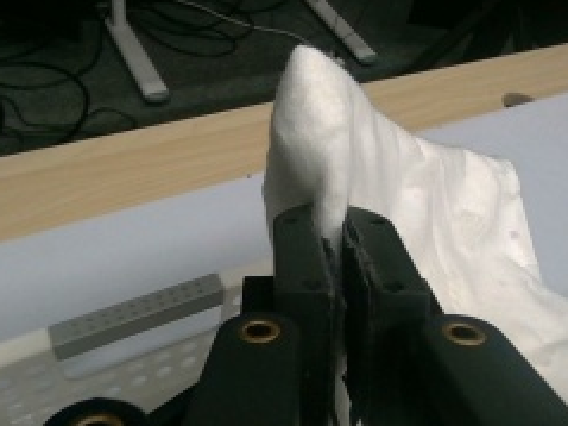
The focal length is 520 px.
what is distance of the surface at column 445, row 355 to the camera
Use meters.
Somewhere near 0.067 meters.
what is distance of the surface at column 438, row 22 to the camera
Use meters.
Somewhere near 1.653 meters.
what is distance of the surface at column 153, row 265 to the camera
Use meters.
Somewhere near 0.340 meters.
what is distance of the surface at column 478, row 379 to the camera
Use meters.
Somewhere near 0.062 meters.
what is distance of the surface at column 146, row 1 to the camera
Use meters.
Somewhere near 1.747 meters.
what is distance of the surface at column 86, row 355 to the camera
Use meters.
Somewhere near 0.237 meters.
